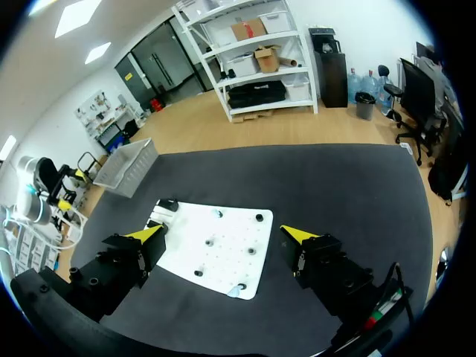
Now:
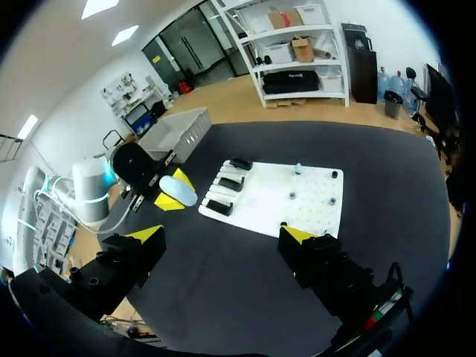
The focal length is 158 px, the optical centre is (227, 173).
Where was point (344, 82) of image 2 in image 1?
[312, 89]
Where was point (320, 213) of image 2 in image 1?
[237, 263]
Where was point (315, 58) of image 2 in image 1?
[280, 67]
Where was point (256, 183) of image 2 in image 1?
[180, 227]
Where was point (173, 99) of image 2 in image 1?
[145, 117]
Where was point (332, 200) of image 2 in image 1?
[251, 250]
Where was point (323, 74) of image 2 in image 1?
[290, 83]
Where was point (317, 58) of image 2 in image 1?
[282, 67]
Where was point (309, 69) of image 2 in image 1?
[274, 79]
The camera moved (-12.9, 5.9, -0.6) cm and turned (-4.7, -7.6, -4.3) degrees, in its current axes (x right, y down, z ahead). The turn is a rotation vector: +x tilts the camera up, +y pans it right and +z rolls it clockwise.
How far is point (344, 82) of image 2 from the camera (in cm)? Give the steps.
Same point in image 1: (312, 89)
Lens distortion: too large to triangulate
Depth ≈ 116.4 cm
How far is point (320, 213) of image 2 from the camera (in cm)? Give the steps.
Same point in image 1: (237, 263)
Lens distortion: too large to triangulate
Depth ≈ 23.9 cm
